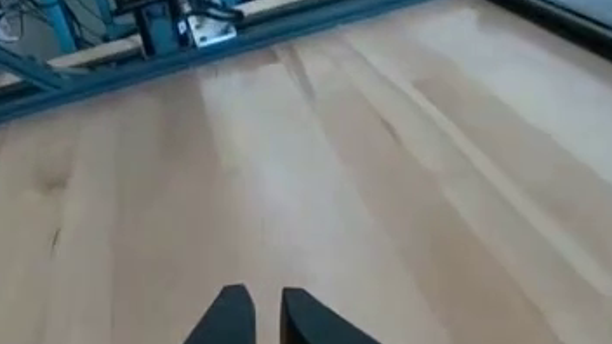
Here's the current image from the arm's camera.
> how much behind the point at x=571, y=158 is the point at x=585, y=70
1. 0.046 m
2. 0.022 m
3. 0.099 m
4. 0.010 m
3
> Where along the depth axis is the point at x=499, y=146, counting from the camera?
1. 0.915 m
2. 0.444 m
2
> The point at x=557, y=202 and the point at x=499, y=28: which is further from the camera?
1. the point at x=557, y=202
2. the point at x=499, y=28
2
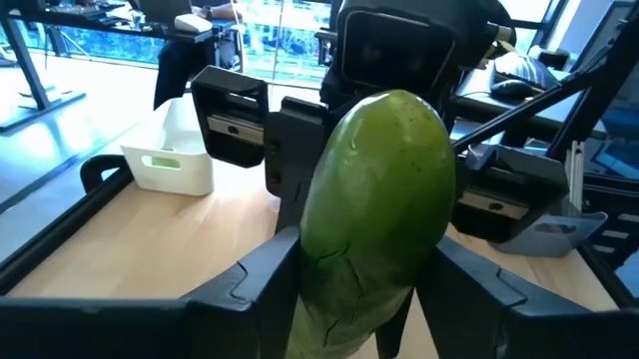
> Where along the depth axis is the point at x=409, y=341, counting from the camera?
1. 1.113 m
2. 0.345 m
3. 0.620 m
2
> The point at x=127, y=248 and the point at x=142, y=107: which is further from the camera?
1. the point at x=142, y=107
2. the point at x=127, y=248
1
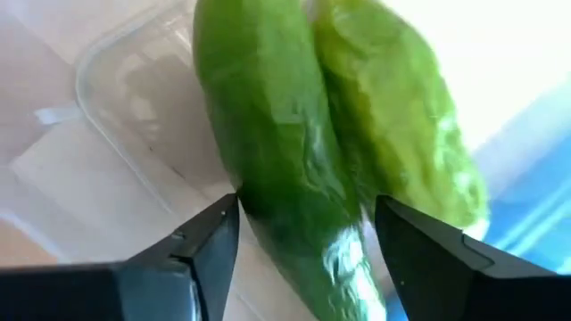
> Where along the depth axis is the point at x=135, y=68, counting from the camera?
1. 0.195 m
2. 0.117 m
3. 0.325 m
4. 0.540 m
2
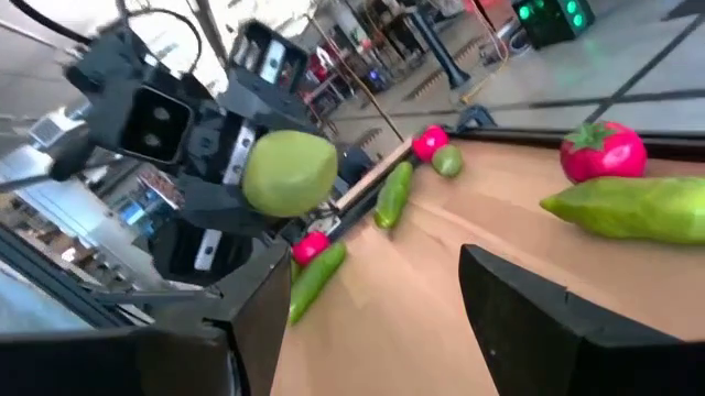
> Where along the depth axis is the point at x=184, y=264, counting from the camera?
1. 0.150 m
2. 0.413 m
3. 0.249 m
3
